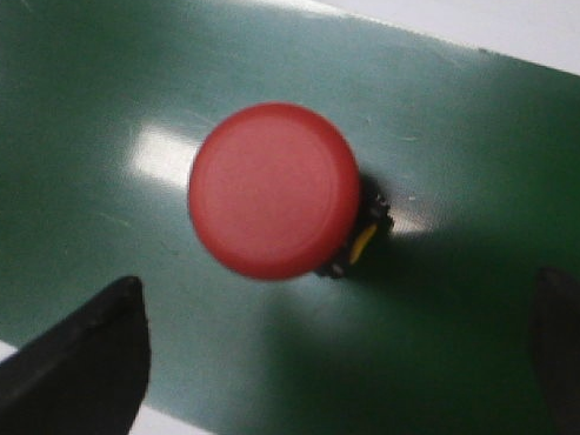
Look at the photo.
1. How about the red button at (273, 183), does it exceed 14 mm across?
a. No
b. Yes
b
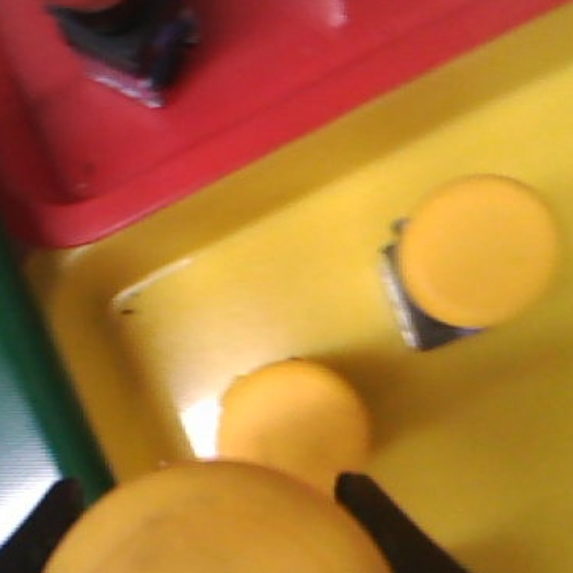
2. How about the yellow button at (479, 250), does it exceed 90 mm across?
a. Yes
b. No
b
